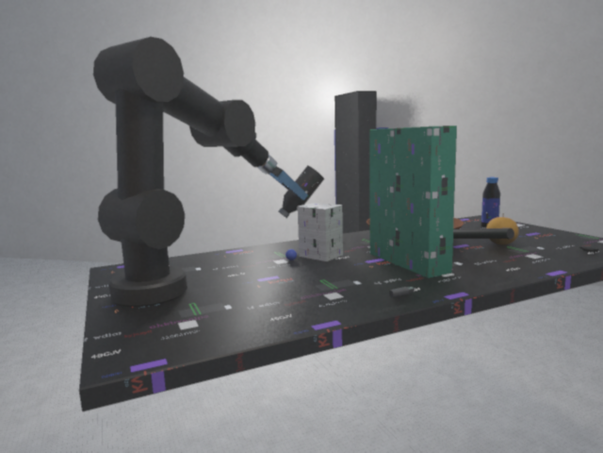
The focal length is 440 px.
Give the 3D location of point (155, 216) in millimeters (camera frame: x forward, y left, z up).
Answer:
(715, 238, 16)

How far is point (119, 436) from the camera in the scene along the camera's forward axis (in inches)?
63.95

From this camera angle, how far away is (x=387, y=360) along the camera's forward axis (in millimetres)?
2110

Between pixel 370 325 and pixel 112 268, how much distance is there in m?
0.603

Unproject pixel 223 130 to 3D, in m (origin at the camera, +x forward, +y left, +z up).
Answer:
(0.904, 0.161, 0.198)

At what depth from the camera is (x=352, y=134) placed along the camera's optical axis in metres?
2.858

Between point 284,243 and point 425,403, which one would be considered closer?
point 284,243

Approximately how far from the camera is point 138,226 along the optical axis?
0.691 metres

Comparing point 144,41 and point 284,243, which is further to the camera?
point 284,243

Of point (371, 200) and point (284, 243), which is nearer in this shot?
point (371, 200)

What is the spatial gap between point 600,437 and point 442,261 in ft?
4.104

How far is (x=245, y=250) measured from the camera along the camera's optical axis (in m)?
1.067

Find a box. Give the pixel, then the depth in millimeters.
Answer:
(320,231), 942 millimeters

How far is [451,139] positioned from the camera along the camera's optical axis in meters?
0.785

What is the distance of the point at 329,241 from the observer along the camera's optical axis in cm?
94.6

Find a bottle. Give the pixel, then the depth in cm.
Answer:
(490, 201), 120.7 cm

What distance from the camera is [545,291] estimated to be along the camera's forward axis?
788 millimetres

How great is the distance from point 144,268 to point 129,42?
1.189 ft

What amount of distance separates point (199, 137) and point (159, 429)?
1.229 meters
